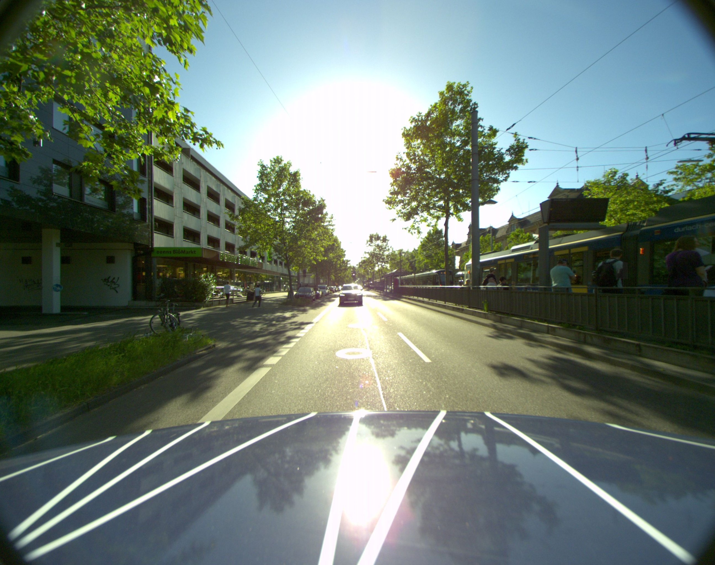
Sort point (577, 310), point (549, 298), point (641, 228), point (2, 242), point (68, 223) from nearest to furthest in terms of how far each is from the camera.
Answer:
point (577, 310), point (549, 298), point (641, 228), point (68, 223), point (2, 242)

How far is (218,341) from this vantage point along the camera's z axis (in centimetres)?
788

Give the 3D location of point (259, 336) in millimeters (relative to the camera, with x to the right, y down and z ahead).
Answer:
(-3473, 1787, 8811)

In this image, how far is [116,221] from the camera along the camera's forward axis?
1440 cm

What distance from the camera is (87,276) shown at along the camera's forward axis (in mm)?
16360

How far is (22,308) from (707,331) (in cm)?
2883

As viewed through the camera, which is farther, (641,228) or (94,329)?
(94,329)

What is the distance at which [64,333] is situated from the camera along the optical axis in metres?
8.56

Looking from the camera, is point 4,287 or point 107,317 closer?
point 107,317

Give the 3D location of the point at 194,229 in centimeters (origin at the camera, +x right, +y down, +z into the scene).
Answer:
(-1664, -567, 2546)

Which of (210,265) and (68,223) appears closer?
(68,223)

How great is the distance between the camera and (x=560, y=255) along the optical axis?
34.7 feet

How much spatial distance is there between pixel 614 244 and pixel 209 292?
818 inches

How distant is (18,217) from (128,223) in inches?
205

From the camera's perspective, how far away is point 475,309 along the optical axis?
10273 millimetres

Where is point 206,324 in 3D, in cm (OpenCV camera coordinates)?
(-649, 168, 1070)

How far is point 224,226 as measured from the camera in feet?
103

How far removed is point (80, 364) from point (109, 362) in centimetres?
48

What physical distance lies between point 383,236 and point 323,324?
40.6 metres

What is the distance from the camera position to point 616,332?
15.8 feet

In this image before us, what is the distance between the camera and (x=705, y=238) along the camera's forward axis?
6.22 metres

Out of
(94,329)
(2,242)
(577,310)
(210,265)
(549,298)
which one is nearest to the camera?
(577,310)

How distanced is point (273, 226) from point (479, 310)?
1459cm
